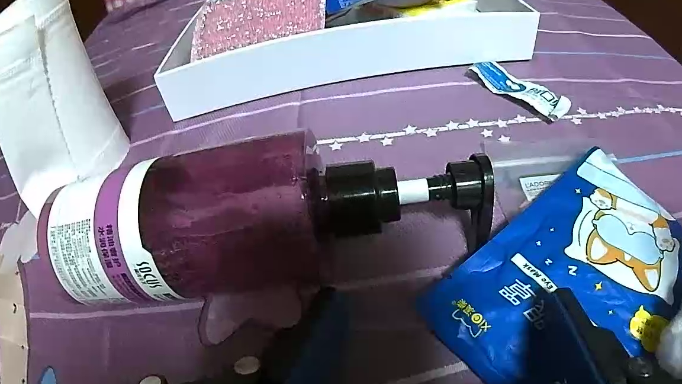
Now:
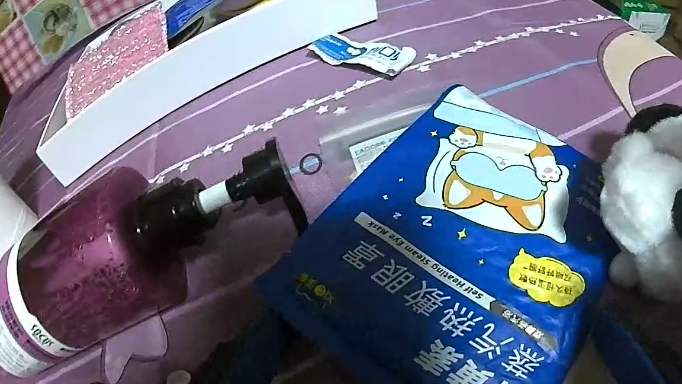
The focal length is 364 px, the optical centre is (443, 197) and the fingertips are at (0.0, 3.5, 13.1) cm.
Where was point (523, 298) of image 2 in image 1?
[637, 347]
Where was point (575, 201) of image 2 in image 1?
out of view
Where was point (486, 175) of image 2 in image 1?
[619, 237]
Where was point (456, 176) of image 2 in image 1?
[597, 234]
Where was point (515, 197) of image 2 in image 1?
[639, 260]
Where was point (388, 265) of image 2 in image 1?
[538, 305]
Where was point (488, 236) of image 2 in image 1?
[617, 291]
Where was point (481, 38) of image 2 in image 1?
[621, 105]
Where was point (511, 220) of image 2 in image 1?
[636, 279]
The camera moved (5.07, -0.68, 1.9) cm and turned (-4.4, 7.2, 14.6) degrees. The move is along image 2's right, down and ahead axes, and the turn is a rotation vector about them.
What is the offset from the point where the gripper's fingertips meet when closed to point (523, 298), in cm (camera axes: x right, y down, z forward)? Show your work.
In image 1: (637, 347)
Lens distortion: too large to triangulate
Estimated depth ≈ 11.1 cm
Right of the camera = (x - centre x) · depth / focal length = (523 - 443) · 11.1 / 364 = 2.4 cm
Down from the camera = (y - centre y) · depth / focal length = (298 - 197) · 11.1 / 364 = 3.1 cm
From the fingertips = (right, down, depth) - fingertips = (2.4, 3.1, 11.1) - (0.0, 3.5, 13.1) = (2.4, -0.4, -2.0) cm
Between the fingers? maybe
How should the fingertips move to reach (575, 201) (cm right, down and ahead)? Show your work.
In image 1: out of view, so can't triangulate
Estimated depth ≈ 13.4 cm
Right of the camera ≈ 5.1 cm
Down from the camera ≈ 0.1 cm
From the fingertips = (right, down, depth) - fingertips = (5.1, 0.1, 13.4) - (0.0, 3.5, 13.1) = (5.1, -3.4, 0.3) cm
Between the fingers? no
